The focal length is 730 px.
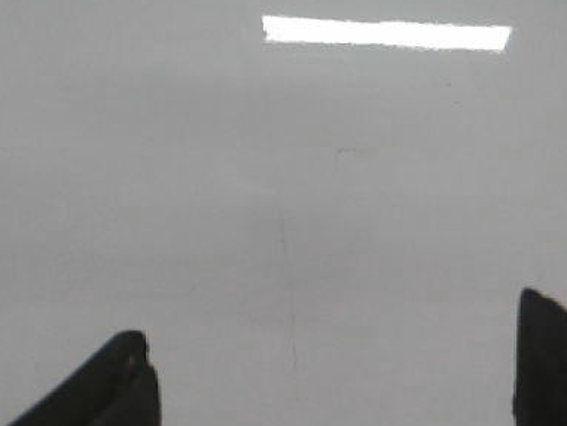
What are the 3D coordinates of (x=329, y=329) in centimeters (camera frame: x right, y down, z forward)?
(2.2, 5.4, 34.4)

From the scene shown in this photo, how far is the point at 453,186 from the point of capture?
32.7 cm

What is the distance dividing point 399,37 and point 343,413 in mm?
176

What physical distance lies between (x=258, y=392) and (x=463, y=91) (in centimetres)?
16.9

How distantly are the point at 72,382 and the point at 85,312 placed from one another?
26.0 centimetres

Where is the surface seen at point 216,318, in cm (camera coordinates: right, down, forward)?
(-3.1, 4.8, 34.5)

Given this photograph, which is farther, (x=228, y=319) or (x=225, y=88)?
(x=228, y=319)

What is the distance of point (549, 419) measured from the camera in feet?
0.332

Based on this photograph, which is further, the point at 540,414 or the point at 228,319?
the point at 228,319

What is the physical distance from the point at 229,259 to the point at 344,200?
0.059 meters

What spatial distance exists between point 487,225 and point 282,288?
0.322 feet

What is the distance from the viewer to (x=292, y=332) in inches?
13.58

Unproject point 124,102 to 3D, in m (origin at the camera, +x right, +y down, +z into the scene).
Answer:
(-0.070, -0.049, 0.327)

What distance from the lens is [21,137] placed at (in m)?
0.332

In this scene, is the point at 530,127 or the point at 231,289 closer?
the point at 530,127

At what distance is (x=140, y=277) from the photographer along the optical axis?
0.343 meters

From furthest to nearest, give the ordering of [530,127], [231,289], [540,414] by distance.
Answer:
[231,289]
[530,127]
[540,414]

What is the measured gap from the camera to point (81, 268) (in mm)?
344

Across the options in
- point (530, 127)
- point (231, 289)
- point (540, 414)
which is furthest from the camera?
point (231, 289)

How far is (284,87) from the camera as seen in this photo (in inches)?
12.67

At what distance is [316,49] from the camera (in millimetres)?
318

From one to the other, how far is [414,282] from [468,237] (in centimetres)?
3.2

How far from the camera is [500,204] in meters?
0.327
